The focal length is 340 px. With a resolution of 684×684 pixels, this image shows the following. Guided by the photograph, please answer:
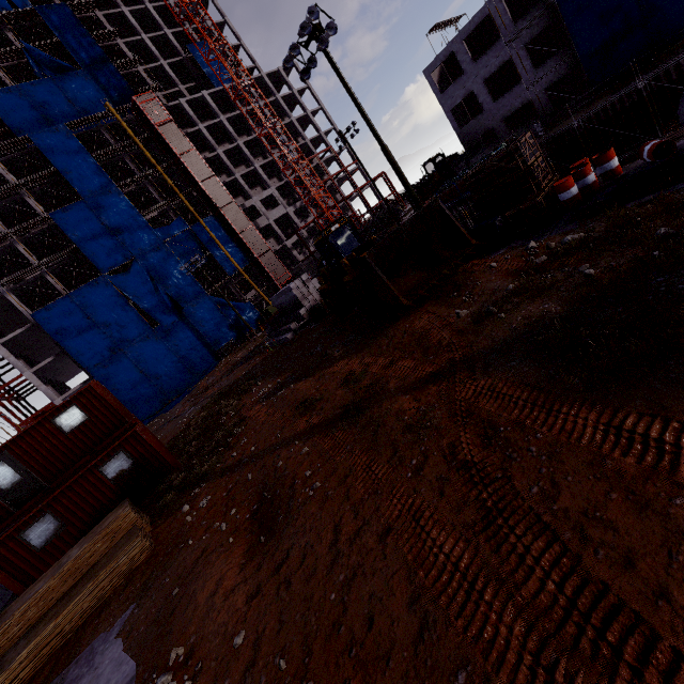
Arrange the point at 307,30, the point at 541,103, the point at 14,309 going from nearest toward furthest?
1. the point at 307,30
2. the point at 541,103
3. the point at 14,309

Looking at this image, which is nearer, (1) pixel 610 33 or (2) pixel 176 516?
(2) pixel 176 516

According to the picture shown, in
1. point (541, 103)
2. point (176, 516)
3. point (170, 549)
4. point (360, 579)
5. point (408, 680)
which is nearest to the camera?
point (408, 680)

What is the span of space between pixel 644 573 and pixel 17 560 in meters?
17.2

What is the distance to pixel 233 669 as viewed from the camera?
4.79m

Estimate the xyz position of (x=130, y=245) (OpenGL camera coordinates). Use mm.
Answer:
(-25459, 11666, -41250)

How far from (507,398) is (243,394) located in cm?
1573

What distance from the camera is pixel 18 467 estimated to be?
13.9 m

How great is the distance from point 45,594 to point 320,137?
70.1 meters

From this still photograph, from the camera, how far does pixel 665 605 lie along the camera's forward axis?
2.76m

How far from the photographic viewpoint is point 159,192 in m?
49.4

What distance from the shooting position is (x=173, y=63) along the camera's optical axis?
53719 mm

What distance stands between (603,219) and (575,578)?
938 centimetres

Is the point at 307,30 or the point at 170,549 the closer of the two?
the point at 170,549

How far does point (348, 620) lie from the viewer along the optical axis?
4.36 meters

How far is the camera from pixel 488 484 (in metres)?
4.66

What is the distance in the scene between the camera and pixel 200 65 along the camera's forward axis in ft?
175

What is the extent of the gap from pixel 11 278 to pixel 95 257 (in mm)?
7725

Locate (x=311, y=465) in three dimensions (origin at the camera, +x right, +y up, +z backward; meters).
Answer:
(-0.71, -2.88, -7.99)

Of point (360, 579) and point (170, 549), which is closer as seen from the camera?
point (360, 579)

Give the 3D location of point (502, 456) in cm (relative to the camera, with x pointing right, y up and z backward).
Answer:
(231, -165, -492)

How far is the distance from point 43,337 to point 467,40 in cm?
5956

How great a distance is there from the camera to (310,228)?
202 ft
